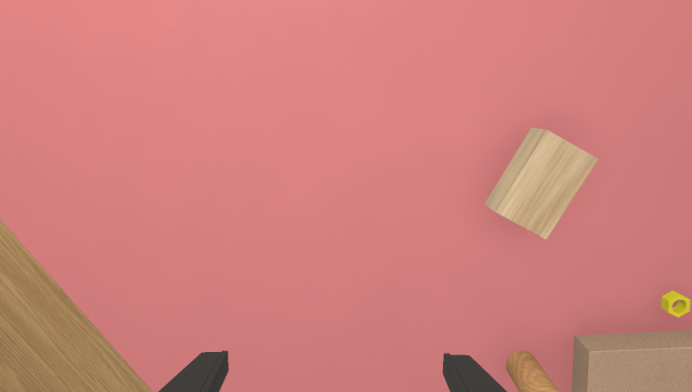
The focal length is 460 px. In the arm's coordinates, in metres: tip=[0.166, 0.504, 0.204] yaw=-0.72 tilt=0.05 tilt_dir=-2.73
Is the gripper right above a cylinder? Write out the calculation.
Cylinder: pixel (528, 373)
Spot straight below the gripper: (345, 185)
Offset right in the picture ≈ 0.163 m
Offset up in the picture ≈ -0.159 m
Picture right, in the arm's axes = (cos(yaw), sin(yaw)) = (cos(-0.72), sin(-0.72)) = (0.752, -0.659)
Picture up, in the arm's axes = (-sin(yaw), cos(yaw)) = (0.659, 0.752)
Move = offset right × picture right + offset up × picture up = 0.163 × (0.752, -0.659) + (-0.159) × (0.659, 0.752) = (0.018, -0.227) m
New position = tip + move = (0.166, 0.504) + (0.018, -0.227) = (0.184, 0.277) m
Length of the move = √(0.018² + (-0.227)²) = 0.228 m
Lined up (within 0.02 m)? 0.228 ≥ 0.02, so no
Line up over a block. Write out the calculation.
Block: pixel (540, 181)
Spot straight below the gripper: (345, 185)
Offset right in the picture ≈ 0.158 m
Offset up in the picture ≈ 0.011 m
Picture right, in the arm's axes = (cos(yaw), sin(yaw)) = (cos(-0.72), sin(-0.72)) = (0.752, -0.659)
Picture up, in the arm's axes = (-sin(yaw), cos(yaw)) = (0.659, 0.752)
Move = offset right × picture right + offset up × picture up = 0.158 × (0.752, -0.659) + 0.011 × (0.659, 0.752) = (0.126, -0.096) m
New position = tip + move = (0.166, 0.504) + (0.126, -0.096) = (0.292, 0.408) m
Length of the move = √(0.126² + (-0.096)²) = 0.158 m
Lined up already (within 0.02 m)? 0.158 ≥ 0.02, so no
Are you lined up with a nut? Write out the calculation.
Nut: pixel (679, 307)
Spot straight below the gripper: (345, 185)
Offset right in the picture ≈ 0.308 m
Offset up in the picture ≈ -0.108 m
Picture right, in the arm's axes = (cos(yaw), sin(yaw)) = (cos(-0.72), sin(-0.72)) = (0.752, -0.659)
Picture up, in the arm's axes = (-sin(yaw), cos(yaw)) = (0.659, 0.752)
Move = offset right × picture right + offset up × picture up = 0.308 × (0.752, -0.659) + (-0.108) × (0.659, 0.752) = (0.160, -0.284) m
New position = tip + move = (0.166, 0.504) + (0.160, -0.284) = (0.326, 0.220) m
Length of the move = √(0.160² + (-0.284)²) = 0.326 m
Lined up (within 0.02 m)? 0.326 ≥ 0.02, so no
